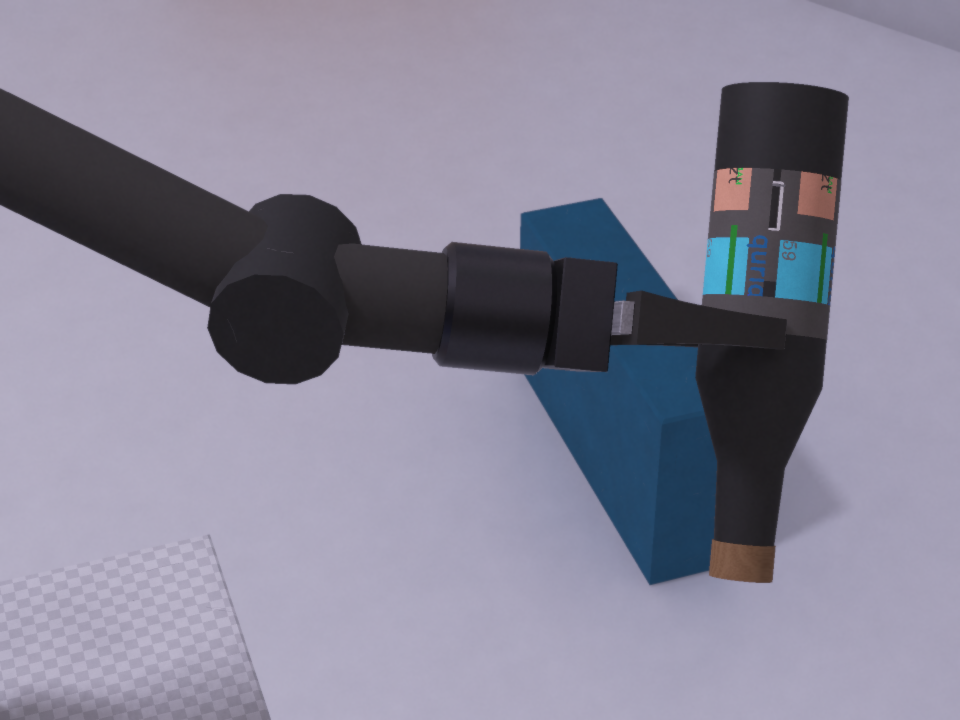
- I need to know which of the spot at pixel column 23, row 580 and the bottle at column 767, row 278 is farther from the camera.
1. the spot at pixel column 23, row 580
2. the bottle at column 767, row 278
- 1.
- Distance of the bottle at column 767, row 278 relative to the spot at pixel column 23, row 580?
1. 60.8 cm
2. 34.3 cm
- 1.
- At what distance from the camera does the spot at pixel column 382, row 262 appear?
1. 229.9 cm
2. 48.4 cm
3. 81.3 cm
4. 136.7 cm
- 3.
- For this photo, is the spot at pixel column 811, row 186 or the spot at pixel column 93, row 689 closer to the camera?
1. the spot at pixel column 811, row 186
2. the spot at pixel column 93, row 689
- 1.
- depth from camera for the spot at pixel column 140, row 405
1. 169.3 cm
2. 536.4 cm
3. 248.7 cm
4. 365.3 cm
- 3.
